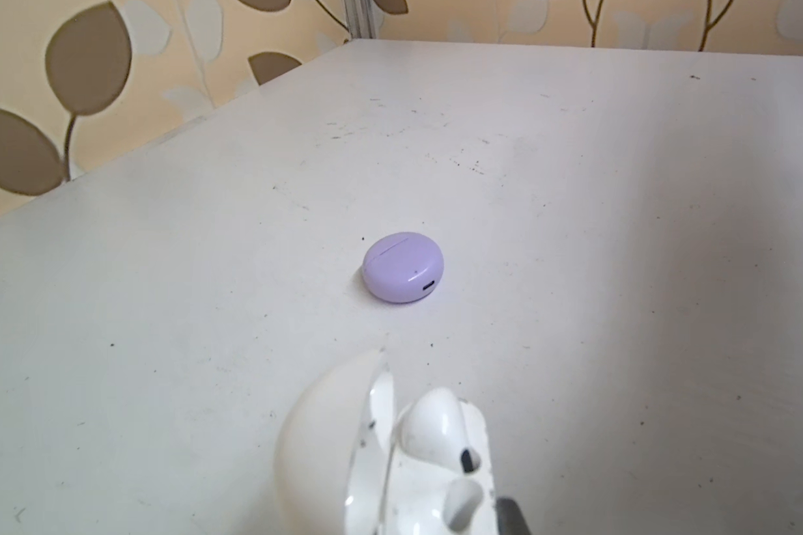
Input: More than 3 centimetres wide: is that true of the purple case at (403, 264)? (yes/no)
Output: Yes.
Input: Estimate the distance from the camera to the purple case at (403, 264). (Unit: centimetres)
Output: 25.6 centimetres.
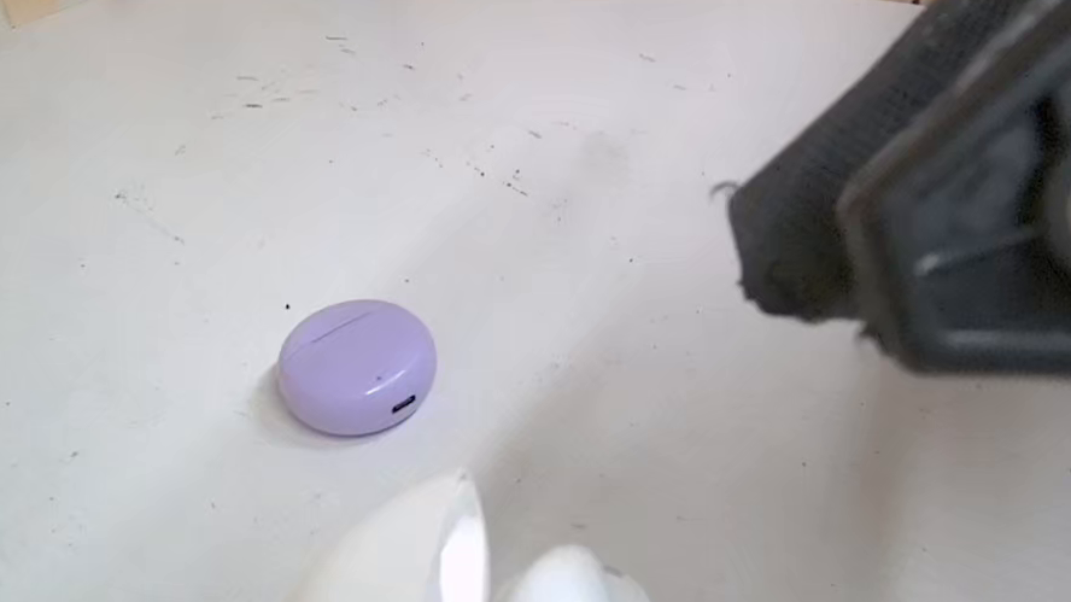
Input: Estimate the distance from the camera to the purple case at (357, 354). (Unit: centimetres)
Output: 25.2 centimetres.
